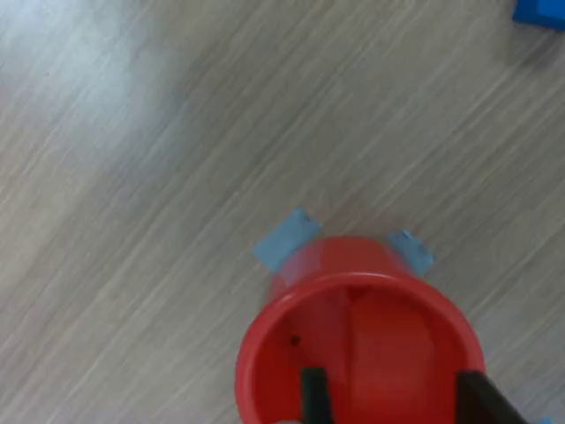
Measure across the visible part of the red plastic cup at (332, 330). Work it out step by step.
Physical size ≈ 8.2 cm
Endpoints: (248, 330), (471, 330)
Apparent size = 471 - 248 = 223 px
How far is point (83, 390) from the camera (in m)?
0.296
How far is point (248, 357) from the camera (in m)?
0.204
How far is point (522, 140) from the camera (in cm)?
25.4
